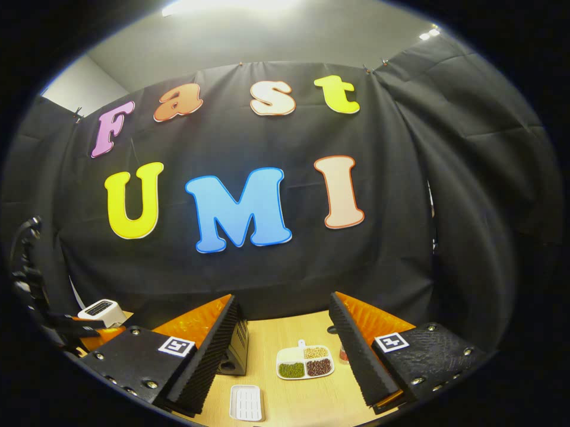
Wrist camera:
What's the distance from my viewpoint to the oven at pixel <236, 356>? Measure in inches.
About 12.2 in
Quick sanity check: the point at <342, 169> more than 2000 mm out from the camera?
No
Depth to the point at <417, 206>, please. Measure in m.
About 0.657 m
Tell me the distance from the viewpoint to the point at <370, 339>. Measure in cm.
About 7.0 cm
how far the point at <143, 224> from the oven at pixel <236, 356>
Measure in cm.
About 57.8 cm
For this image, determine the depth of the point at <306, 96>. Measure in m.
About 0.668 m
